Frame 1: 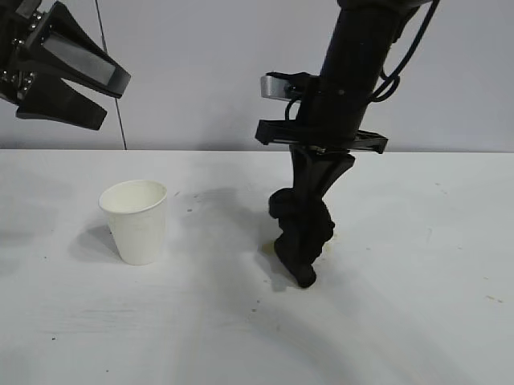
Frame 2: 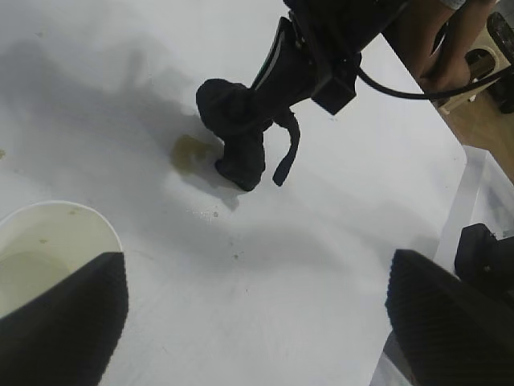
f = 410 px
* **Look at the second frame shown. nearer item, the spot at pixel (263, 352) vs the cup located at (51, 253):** cup located at (51, 253)
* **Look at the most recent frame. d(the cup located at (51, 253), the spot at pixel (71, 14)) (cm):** 21.4
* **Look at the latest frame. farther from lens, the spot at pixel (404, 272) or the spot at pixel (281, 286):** spot at pixel (281, 286)
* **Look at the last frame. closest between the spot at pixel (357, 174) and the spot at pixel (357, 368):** spot at pixel (357, 368)
